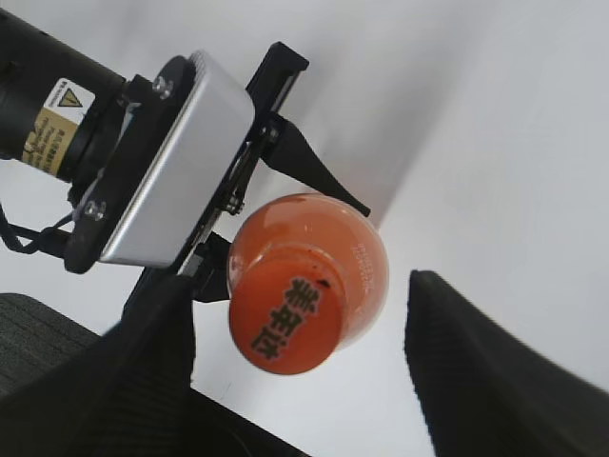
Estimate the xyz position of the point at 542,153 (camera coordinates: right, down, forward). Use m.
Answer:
(0.164, -0.040, 0.327)

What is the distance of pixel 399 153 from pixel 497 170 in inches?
2.72

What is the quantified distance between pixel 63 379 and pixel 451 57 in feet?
1.047

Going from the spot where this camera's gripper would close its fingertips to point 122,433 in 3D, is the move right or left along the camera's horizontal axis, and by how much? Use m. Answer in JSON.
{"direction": "left", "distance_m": 0.028}

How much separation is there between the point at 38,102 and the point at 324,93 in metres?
0.196

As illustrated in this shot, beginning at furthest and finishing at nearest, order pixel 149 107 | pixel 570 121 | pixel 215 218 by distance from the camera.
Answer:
pixel 570 121 > pixel 215 218 > pixel 149 107

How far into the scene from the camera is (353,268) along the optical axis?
14.4 cm

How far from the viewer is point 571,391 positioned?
6.9 centimetres

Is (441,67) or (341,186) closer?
(341,186)

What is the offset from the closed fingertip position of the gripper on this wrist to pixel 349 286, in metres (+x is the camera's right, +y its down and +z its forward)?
(0.013, -0.004, 0.011)

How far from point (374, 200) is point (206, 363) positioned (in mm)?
180

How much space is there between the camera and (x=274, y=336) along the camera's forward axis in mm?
115

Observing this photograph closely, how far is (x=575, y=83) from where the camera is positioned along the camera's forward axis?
0.322 meters

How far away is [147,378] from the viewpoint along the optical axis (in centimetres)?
8.7

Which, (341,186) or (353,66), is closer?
(341,186)

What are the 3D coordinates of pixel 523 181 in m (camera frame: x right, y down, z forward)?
(0.152, -0.021, 0.329)

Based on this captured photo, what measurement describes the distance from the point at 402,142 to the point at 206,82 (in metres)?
0.216

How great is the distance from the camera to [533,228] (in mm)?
331

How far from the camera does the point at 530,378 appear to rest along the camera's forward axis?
0.073 meters

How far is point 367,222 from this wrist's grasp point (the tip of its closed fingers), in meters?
0.065

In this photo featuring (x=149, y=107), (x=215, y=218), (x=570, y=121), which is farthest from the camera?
(x=570, y=121)

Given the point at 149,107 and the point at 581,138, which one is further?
the point at 581,138

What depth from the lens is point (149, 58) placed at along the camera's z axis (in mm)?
351

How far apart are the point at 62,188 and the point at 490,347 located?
0.360 meters

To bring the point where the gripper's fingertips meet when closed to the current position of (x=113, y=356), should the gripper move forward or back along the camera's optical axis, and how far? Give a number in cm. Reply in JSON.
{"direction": "back", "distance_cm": 4.0}

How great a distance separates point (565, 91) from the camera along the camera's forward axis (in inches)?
12.70

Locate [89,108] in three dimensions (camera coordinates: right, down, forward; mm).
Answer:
(-92, -43, 199)
